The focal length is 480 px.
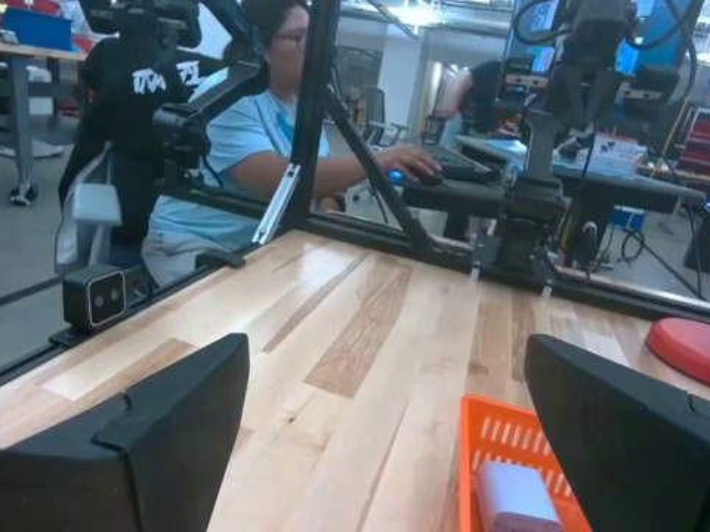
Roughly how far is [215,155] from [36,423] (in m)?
0.66

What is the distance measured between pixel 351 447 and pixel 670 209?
3.734ft

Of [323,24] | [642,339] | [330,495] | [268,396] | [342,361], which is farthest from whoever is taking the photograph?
[323,24]

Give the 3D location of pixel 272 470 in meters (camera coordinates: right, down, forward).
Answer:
(-0.054, 0.134, 0.311)

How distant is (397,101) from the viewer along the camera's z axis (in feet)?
13.97

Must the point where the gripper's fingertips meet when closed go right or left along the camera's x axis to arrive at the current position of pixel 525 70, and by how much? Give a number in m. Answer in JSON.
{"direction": "right", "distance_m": 0.188}

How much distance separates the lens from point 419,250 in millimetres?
765

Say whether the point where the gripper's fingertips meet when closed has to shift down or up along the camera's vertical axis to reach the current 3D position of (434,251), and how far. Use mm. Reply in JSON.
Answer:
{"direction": "up", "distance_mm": 41}

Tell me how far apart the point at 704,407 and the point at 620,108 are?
59.2 centimetres

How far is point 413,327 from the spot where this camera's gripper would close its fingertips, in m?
0.44

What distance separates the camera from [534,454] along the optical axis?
1.042 feet

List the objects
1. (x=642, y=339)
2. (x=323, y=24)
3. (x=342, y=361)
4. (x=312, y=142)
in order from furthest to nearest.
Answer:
(x=312, y=142) > (x=323, y=24) > (x=642, y=339) > (x=342, y=361)

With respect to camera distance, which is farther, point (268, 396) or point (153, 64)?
point (153, 64)

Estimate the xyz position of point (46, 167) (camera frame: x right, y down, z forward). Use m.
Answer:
(-2.317, -0.739, 3.518)

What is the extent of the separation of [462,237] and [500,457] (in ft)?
2.54

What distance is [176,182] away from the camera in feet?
2.79

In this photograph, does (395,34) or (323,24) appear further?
(395,34)

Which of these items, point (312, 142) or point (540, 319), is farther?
point (312, 142)

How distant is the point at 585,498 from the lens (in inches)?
3.41

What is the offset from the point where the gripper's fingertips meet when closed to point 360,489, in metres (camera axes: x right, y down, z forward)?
(-0.004, 0.126, 0.200)

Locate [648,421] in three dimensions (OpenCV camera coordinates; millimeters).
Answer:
(43, 23, 71)

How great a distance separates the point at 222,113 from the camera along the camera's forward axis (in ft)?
3.04

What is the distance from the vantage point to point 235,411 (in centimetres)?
9.7

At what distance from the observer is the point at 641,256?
424.1 cm

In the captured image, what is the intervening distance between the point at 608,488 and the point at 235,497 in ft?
0.84

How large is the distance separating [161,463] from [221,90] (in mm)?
944

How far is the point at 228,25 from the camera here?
35.70 inches
